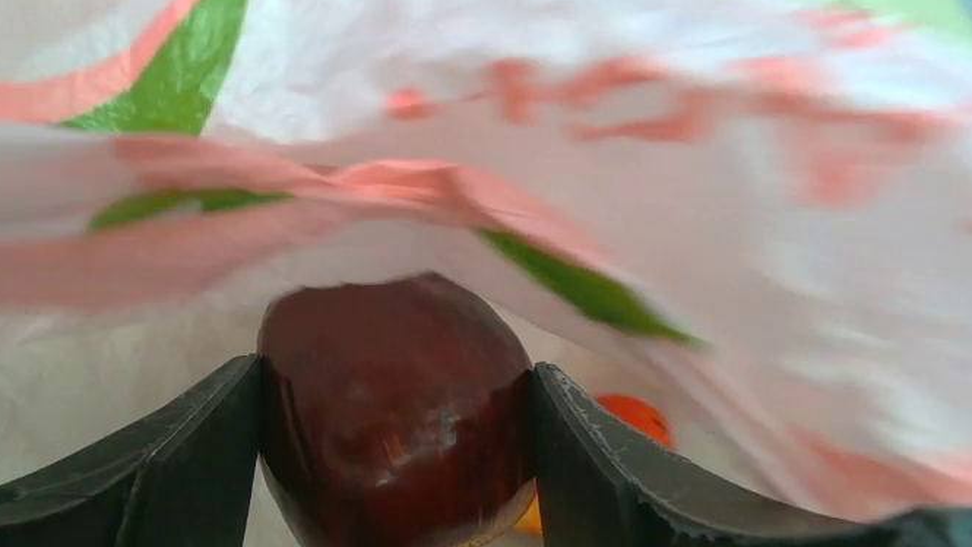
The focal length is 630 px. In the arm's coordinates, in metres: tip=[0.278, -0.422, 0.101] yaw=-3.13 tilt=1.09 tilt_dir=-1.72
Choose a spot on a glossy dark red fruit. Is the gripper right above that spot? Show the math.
Glossy dark red fruit: at (395, 429)
Going straight down, the gripper lands at: (398, 376)
Gap right in the picture ≈ -0.008 m
Gap up in the picture ≈ -0.012 m
Picture right, in the arm's axes = (cos(yaw), sin(yaw)) = (cos(-3.13), sin(-3.13)) = (-1.000, -0.012)
Picture up, in the arm's axes = (-sin(yaw), cos(yaw)) = (0.012, -1.000)
Move = gap right × picture right + gap up × picture up = -0.008 × (-1.000, -0.012) + (-0.012) × (0.012, -1.000) = (0.008, 0.012) m
New position = tip + move = (0.278, -0.422) + (0.008, 0.012) = (0.286, -0.410) m
Length of the move = √(0.008² + 0.012²) = 0.014 m
Lined up (within 0.02 m)? 0.014 < 0.02, so yes
